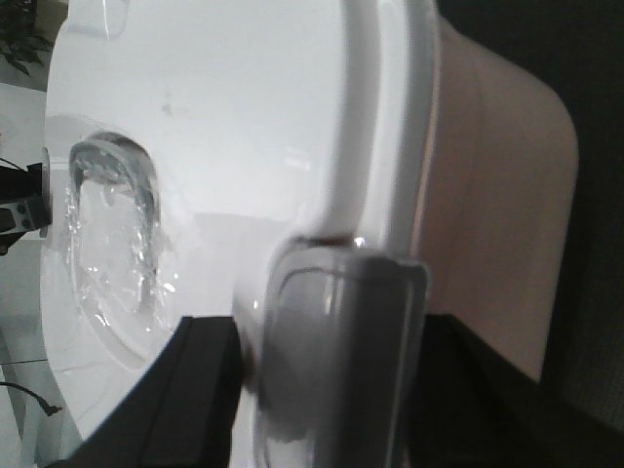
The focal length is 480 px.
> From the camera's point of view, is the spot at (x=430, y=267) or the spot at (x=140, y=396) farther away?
spot at (x=430, y=267)
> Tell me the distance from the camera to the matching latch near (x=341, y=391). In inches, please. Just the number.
3.3
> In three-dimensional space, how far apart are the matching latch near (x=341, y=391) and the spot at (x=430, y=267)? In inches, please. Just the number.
1.4
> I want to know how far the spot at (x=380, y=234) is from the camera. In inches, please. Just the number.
3.5
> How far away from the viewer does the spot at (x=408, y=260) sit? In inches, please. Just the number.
3.2
